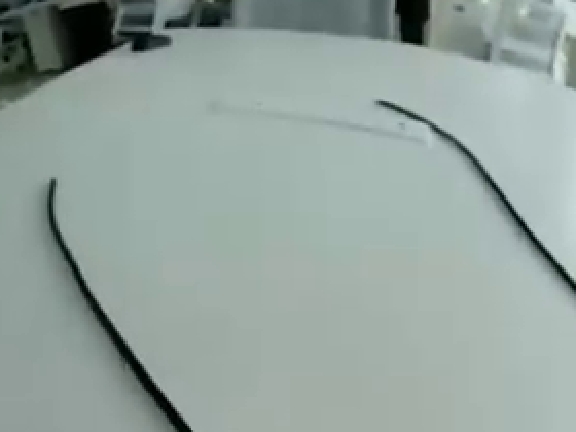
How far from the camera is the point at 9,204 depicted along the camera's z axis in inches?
16.24

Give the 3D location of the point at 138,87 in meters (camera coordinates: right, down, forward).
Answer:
(-0.252, -0.236, 0.723)

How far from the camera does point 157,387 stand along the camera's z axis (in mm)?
240

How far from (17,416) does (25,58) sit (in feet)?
14.989

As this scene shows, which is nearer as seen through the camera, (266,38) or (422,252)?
(422,252)

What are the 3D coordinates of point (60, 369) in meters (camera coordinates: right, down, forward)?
(-0.146, 0.099, 0.244)

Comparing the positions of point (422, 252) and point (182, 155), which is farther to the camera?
point (182, 155)

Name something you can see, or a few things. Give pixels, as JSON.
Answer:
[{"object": "cable", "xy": [161, 400]}]

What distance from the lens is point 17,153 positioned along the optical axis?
525 millimetres

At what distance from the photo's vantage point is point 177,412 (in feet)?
0.744

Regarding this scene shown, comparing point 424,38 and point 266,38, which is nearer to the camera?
point 266,38

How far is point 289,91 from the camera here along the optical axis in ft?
2.200

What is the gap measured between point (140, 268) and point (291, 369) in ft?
0.490

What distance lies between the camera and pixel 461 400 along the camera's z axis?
0.242 m

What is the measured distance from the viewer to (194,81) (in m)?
0.727

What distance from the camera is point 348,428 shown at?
0.740ft

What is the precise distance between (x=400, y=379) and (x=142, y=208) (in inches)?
10.87

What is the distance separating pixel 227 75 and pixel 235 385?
622 millimetres
